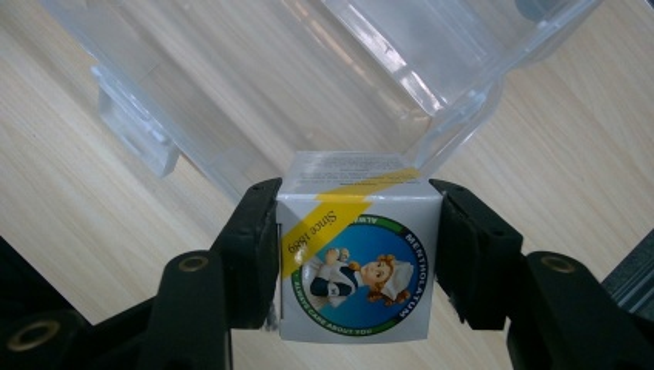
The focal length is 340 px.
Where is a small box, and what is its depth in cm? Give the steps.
Pixel: (360, 204)
Edges: (281, 248), (435, 248)
Size in the image = 435 - 281 = 154 px
Physical size: about 4.1 cm
Distance from the camera = focal length * physical size / size in the image = 340 * 4.1 / 154 = 9.1 cm
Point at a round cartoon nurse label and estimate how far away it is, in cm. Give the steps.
Pixel: (360, 282)
Edges: (316, 322), (416, 238)
Size in the image = sqrt((416 - 316)^2 + (322 - 238)^2) = 131 px
Physical size: about 3.6 cm
Distance from the camera = focal length * physical size / size in the image = 340 * 3.6 / 131 = 9.3 cm
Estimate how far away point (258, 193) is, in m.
0.092
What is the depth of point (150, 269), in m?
0.299
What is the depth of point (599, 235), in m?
0.338
